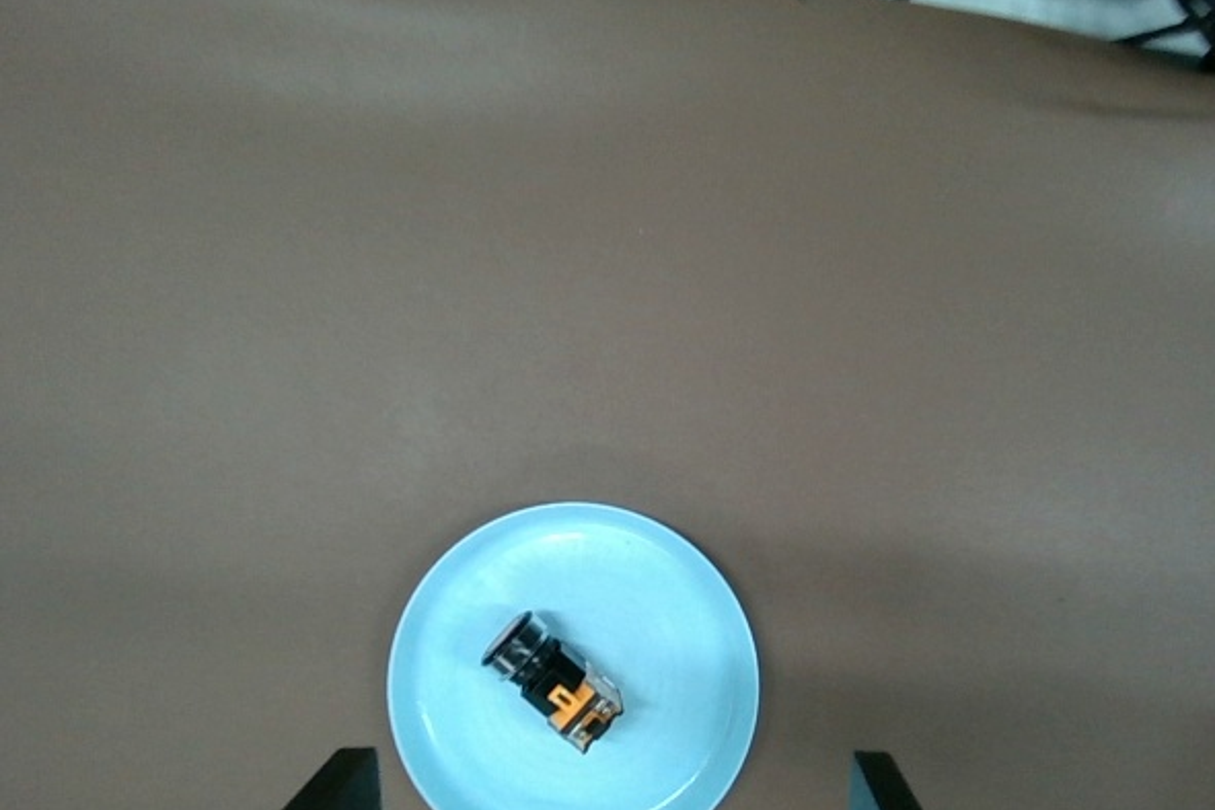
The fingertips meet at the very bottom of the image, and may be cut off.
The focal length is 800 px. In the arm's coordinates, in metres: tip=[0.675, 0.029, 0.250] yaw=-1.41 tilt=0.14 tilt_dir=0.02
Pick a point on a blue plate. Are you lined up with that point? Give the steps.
Blue plate: at (619, 586)
Spot straight below the gripper: (637, 638)
Offset right in the picture ≈ -0.009 m
Offset up in the picture ≈ 0.027 m
Picture right, in the arm's axes = (cos(yaw), sin(yaw)) = (cos(-1.41), sin(-1.41)) = (0.160, -0.987)
Picture up, in the arm's axes = (-sin(yaw), cos(yaw)) = (0.987, 0.160)
Move = offset right · picture right + offset up · picture up = -0.009 · (0.160, -0.987) + 0.027 · (0.987, 0.160) = (0.025, 0.013) m
New position = tip + move = (0.675, 0.029) + (0.025, 0.013) = (0.700, 0.042) m
Distance to move = √(0.025² + 0.013²) = 0.028 m
Lined up (within 0.02 m)? 0.028 ≥ 0.02, so no
